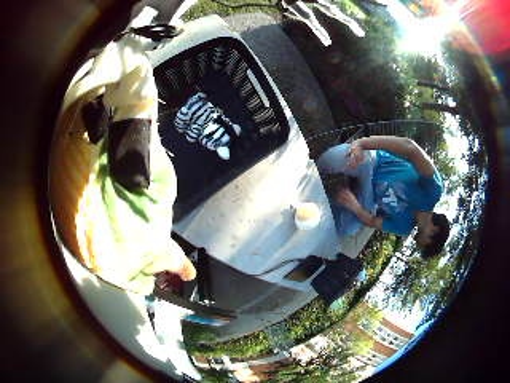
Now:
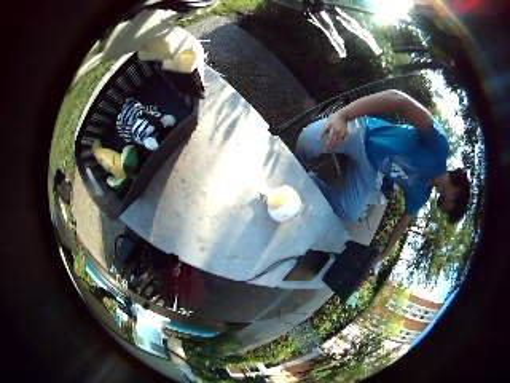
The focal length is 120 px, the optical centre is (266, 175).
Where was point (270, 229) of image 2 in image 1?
[289, 234]
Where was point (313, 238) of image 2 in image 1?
[316, 246]
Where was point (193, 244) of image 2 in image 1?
[227, 241]
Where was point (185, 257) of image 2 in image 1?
[215, 252]
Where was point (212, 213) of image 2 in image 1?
[252, 216]
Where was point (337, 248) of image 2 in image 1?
[330, 258]
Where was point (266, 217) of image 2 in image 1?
[291, 225]
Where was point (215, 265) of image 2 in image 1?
[238, 260]
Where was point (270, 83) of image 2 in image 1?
[301, 97]
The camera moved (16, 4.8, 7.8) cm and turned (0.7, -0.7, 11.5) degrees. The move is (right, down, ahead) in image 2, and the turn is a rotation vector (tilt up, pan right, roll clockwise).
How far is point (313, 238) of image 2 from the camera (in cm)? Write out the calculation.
In image 1: (316, 246)
Lens distortion: too large to triangulate
Depth ~ 59.8 cm
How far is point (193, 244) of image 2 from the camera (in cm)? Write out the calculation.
In image 1: (227, 241)
Lens distortion: too large to triangulate
Depth ~ 34.1 cm
